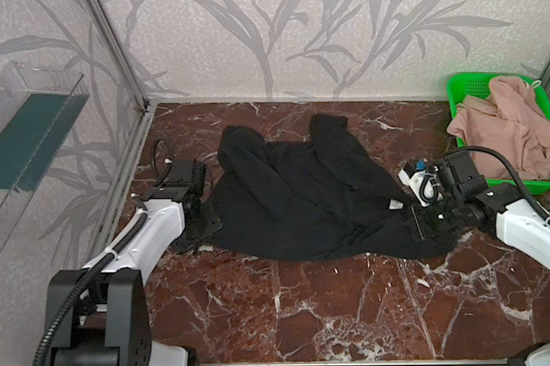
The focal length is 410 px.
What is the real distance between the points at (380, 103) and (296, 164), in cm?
34.4
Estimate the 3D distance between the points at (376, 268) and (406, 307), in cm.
10.1
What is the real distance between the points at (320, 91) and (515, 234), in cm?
78.7
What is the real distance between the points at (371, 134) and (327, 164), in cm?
18.5
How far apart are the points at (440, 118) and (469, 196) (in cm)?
59.7
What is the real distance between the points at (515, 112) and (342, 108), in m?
0.466
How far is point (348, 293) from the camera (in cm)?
88.4
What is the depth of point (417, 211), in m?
0.762
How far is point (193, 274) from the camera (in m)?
0.905
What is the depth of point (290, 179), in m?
1.022
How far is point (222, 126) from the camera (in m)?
1.185
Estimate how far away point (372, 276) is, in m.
0.903
